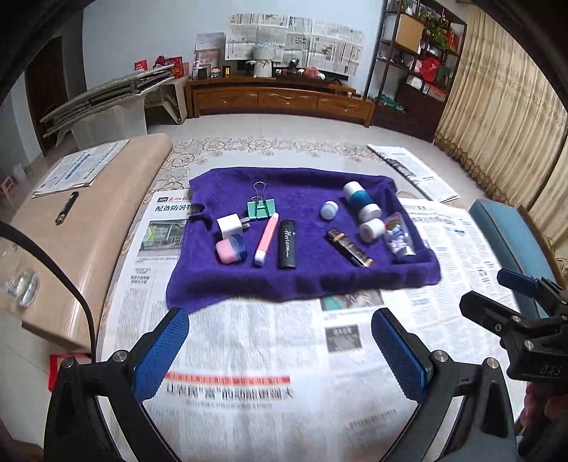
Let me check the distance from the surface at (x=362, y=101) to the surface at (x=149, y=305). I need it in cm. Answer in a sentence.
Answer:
The real-world distance between the surface at (x=362, y=101) and the surface at (x=149, y=305) is approximately 234.3 cm.
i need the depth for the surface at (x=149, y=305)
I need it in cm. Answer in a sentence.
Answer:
The range from the camera to the surface at (x=149, y=305) is 22.5 cm.
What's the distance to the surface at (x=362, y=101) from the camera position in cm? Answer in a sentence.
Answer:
The surface at (x=362, y=101) lies at roughly 171.3 cm from the camera.
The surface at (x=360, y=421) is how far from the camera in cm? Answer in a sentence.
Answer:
The range from the camera to the surface at (x=360, y=421) is 16.5 cm.
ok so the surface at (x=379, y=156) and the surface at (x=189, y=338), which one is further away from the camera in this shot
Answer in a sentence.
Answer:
Between the surface at (x=379, y=156) and the surface at (x=189, y=338), the greater distance from the camera belongs to the surface at (x=379, y=156).
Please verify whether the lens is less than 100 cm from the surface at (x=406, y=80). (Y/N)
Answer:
N.
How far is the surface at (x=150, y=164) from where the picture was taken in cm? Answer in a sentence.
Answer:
Seen from the camera, the surface at (x=150, y=164) lies at a depth of 36.8 cm.
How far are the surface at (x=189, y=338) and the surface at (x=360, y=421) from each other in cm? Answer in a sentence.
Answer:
distance from the surface at (x=189, y=338) to the surface at (x=360, y=421) is roughly 20.8 cm
